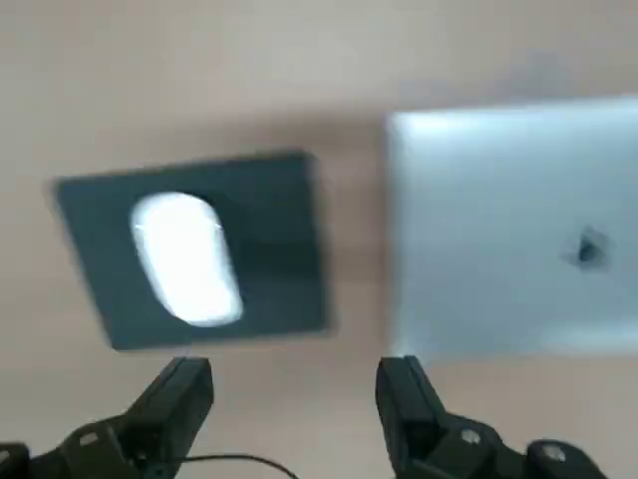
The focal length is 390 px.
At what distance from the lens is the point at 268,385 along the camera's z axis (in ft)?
1.191

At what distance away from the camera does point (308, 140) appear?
283mm

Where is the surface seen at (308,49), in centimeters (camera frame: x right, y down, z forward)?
(-0.9, -13.2, 26.1)

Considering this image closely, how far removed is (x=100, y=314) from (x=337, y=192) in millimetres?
233

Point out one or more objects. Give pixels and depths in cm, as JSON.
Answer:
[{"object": "laptop", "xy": [508, 220], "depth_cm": 29.7}, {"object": "mouse", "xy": [188, 256], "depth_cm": 29.9}]

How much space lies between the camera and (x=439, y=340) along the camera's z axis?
0.337 metres

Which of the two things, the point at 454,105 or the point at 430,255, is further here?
the point at 430,255

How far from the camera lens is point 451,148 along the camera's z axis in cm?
27.8

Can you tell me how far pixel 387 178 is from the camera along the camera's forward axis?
0.293m

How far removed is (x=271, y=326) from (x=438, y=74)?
0.239 meters

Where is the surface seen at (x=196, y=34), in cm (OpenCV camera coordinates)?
(-8.4, -14.1, 25.7)

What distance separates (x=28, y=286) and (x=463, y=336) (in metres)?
0.376

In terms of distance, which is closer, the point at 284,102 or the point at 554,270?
the point at 284,102

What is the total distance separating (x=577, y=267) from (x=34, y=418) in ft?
1.706

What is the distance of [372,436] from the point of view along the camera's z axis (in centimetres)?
38.7

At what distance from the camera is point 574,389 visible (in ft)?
1.208

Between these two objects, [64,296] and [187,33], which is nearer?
[187,33]

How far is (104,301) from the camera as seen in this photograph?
330 millimetres
